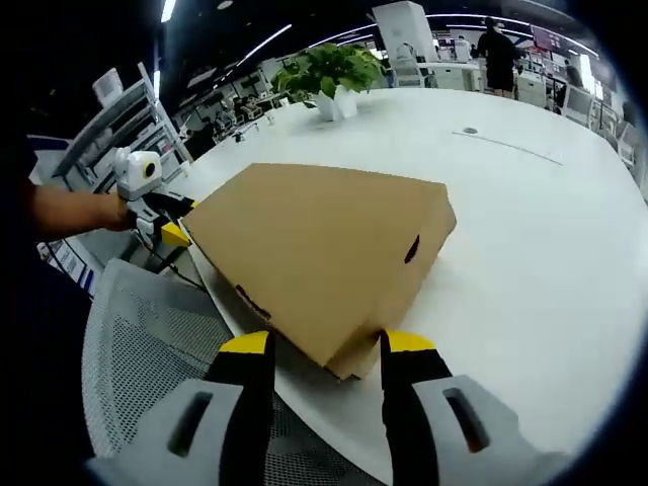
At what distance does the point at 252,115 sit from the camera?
4.999 metres

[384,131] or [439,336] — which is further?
[384,131]

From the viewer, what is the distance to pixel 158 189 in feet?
0.890

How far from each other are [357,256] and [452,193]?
226 mm

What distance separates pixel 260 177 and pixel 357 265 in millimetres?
193

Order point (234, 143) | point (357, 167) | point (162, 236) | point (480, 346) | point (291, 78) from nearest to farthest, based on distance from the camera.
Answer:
point (480, 346), point (162, 236), point (357, 167), point (291, 78), point (234, 143)

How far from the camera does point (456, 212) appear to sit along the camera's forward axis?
9.40 inches

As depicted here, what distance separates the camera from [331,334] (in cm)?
9.7

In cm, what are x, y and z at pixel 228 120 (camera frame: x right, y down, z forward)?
(-290.5, -356.5, 523.3)

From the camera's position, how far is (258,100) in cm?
486.4

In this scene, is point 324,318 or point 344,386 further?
point 344,386

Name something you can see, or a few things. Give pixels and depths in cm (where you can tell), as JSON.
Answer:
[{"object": "grey mesh chair", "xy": [142, 345]}, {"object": "potted plant", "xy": [334, 77], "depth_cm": 52.1}, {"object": "box", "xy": [313, 243], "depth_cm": 14.5}, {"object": "table", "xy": [528, 233]}]

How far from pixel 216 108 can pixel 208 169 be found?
6.255 m

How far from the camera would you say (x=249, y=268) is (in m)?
0.150

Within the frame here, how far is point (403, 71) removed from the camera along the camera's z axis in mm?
2300

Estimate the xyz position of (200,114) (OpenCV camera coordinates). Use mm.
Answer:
(-3823, -3844, 4940)

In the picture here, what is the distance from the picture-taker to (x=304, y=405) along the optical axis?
0.149 metres

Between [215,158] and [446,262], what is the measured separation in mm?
1199
